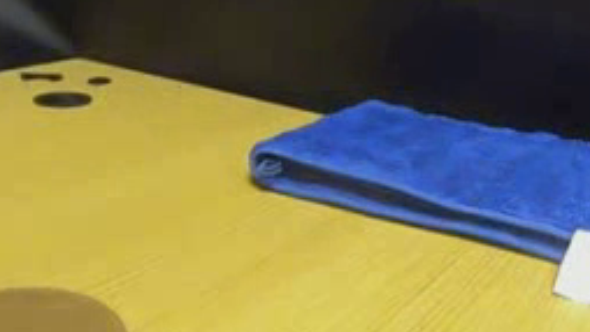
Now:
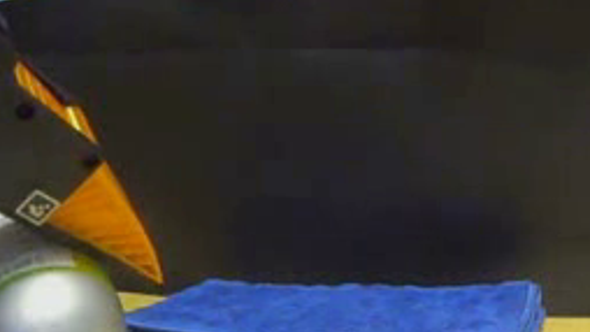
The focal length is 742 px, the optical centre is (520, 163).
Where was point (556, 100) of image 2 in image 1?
out of view
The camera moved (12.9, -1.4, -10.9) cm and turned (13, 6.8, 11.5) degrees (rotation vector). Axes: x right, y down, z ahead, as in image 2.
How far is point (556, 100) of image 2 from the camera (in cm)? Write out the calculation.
Match in image 1: out of view, so can't triangulate
Depth by eye ≈ 65.7 cm
